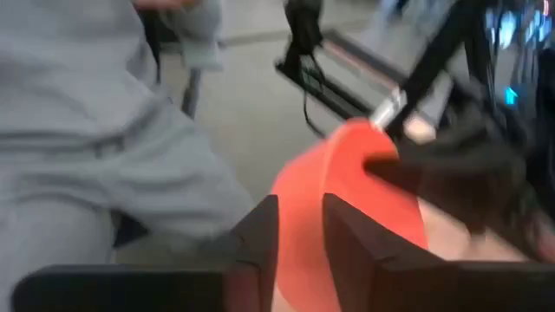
<question>Estimate the distance that separates pixel (x=117, y=187) and pixel (x=16, y=23).
A. 12.4 in B. 22.5 in C. 40.9 in</question>
<answer>A.</answer>
<question>please estimate depth for pixel (x=20, y=136)
A. 9.5 in B. 4.8 in C. 18.7 in D. 36.8 in</question>
<answer>C.</answer>
<question>Pixel (x=182, y=16) — depth?
A. 24.7 in B. 51.7 in</question>
<answer>A.</answer>
<question>Depth reading at pixel (x=251, y=205)?
A. 23.9 in B. 13.7 in</question>
<answer>A.</answer>
